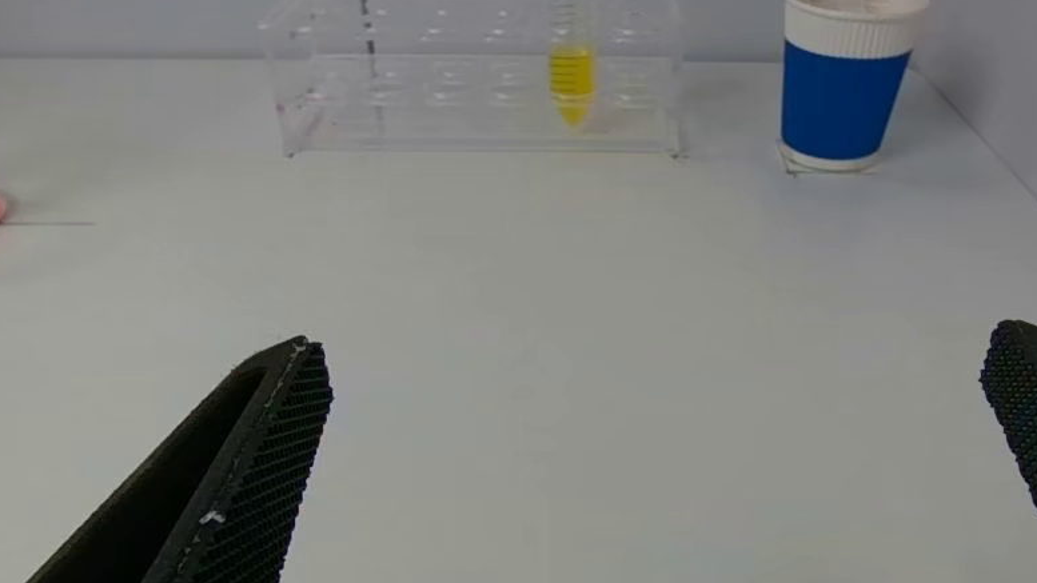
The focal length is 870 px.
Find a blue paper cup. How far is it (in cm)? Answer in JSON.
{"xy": [853, 16], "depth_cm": 44.1}
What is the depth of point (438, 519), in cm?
28.8
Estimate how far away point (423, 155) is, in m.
0.52
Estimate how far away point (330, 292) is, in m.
0.40
